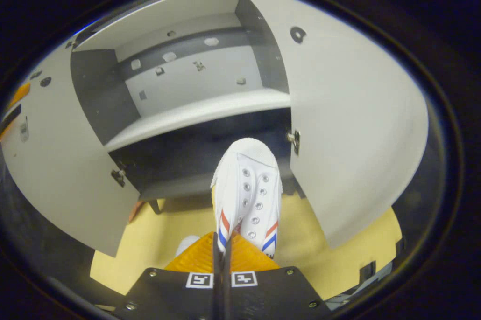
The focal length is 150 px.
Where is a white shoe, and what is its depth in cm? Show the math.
Location: (247, 180)
Edge pixels: (214, 192), (281, 200)
Size in the image = sqrt((281 - 214)^2 + (200 - 192)^2) = 67 px
Real size: about 6.6 cm
Distance = focal length * real size / size in the image = 150 * 6.6 / 67 = 14.8 cm
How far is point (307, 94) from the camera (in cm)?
18.4
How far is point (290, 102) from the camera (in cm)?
25.6
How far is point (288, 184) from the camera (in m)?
0.429
